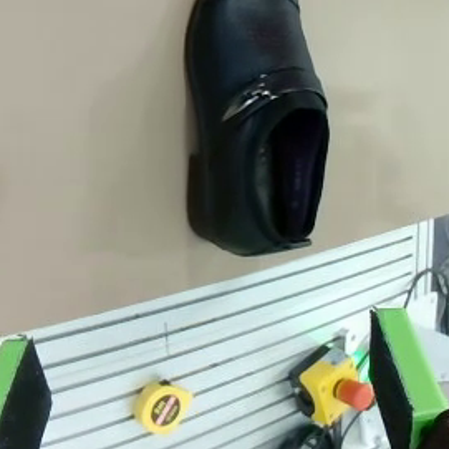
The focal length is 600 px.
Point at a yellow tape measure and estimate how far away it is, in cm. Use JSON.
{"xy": [159, 406], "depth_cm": 64.7}
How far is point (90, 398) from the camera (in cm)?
61.3
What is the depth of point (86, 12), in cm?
42.4
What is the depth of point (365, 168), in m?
0.62
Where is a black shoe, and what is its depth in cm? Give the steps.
Location: (255, 166)
Edge pixels: (191, 90), (322, 88)
Span in pixels = sqrt((322 - 191)^2 + (90 - 88)^2) = 131 px
Actual span: about 10.1 cm
Depth = focal length * actual span / span in pixels = 600 * 10.1 / 131 = 46.3 cm
